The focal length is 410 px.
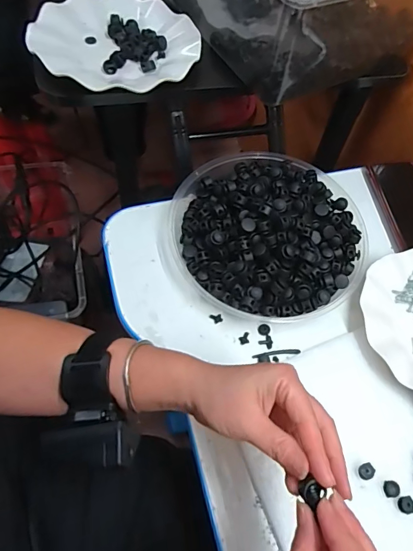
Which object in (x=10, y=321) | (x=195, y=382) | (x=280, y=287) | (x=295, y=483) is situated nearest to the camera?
(x=295, y=483)

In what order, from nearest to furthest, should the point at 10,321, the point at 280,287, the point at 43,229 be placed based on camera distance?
the point at 10,321 < the point at 280,287 < the point at 43,229

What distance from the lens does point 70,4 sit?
50.9 centimetres

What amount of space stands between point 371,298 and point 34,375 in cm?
33.7

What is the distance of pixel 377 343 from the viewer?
424 millimetres

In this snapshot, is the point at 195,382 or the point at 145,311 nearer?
the point at 195,382

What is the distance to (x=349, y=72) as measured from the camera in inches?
19.30

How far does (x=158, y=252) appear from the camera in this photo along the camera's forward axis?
491 millimetres

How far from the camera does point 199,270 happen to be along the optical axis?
0.461m

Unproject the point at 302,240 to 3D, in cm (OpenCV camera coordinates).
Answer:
(11.0, -4.0, 45.1)

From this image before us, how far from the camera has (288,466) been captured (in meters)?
0.279

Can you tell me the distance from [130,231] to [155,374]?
0.730 ft

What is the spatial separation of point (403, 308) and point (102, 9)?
0.526m

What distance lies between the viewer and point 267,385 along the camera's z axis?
0.993 ft

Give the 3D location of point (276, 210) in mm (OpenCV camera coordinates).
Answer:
(82, -76, 456)

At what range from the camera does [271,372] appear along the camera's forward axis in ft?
1.012

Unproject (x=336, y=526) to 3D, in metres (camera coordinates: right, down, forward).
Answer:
(0.077, 0.144, 0.243)

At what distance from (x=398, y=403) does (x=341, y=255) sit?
17.0 cm

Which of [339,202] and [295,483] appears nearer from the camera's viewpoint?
[295,483]

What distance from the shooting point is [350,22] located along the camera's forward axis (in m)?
0.542

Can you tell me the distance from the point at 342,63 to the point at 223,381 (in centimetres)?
40.5

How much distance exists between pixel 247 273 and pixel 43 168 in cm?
49.9
